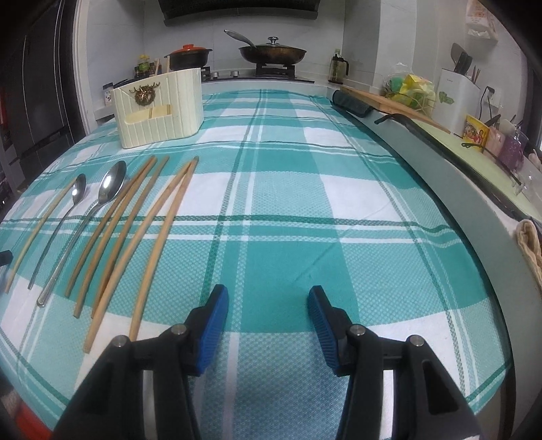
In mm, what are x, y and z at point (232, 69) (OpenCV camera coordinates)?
(-208, -1001, 959)

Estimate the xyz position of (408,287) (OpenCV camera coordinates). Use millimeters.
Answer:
(104, 40, 124)

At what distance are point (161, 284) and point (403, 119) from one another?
389 mm

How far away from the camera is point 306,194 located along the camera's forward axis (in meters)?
0.197

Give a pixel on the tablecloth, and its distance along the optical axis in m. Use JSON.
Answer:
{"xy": [304, 189], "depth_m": 0.203}

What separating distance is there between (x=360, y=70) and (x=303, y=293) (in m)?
1.096

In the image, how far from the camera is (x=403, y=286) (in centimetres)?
12.5

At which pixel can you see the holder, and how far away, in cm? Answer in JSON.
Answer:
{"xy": [159, 108], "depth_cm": 26.2}

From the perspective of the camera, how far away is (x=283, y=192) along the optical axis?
199 mm

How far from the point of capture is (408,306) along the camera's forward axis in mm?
114

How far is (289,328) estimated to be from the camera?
0.358ft

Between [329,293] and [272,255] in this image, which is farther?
[272,255]

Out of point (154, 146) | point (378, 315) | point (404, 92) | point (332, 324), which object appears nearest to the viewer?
point (332, 324)

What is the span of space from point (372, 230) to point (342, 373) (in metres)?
0.133

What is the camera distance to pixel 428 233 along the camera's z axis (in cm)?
16.5

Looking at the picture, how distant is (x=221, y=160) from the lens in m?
0.245

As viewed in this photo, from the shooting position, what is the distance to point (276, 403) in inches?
3.06

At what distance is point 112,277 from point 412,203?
0.301 metres

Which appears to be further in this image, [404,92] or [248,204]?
[404,92]
